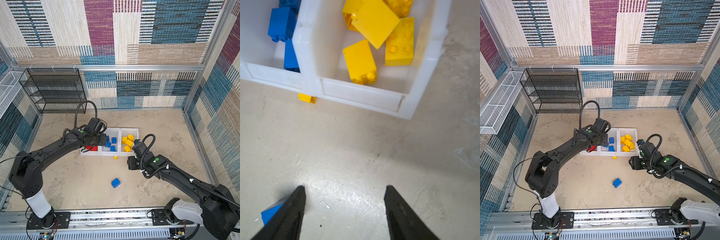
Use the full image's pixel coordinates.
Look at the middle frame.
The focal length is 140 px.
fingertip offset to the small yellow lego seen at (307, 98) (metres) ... left by 0.053, up by 0.023, forward by 0.127
